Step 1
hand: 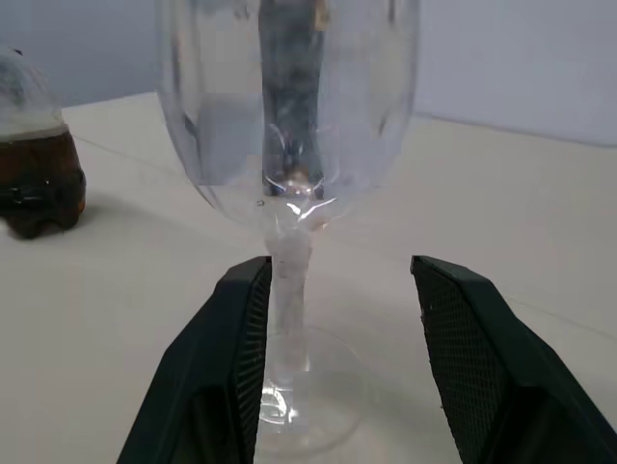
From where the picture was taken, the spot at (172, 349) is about 6.4 cm away.
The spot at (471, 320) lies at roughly 6.9 cm from the camera.
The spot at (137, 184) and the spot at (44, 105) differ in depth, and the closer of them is the spot at (44, 105).
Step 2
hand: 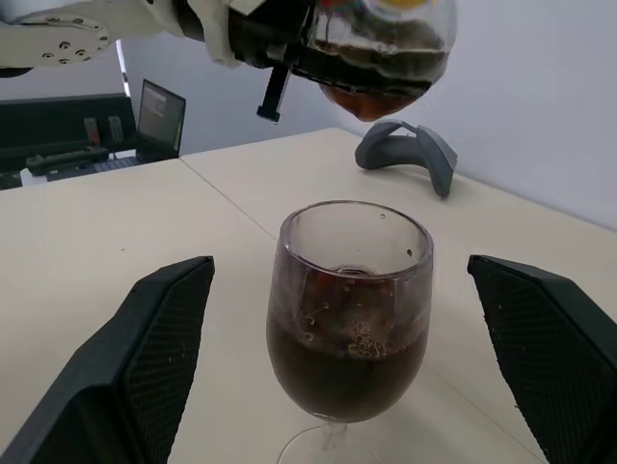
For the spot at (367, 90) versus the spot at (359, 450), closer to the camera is the spot at (367, 90).
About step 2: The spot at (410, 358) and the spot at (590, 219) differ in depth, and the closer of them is the spot at (410, 358).
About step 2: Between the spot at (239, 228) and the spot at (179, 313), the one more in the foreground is the spot at (179, 313).
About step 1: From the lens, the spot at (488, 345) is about 6.3 cm away.
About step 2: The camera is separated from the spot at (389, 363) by 14.5 cm.
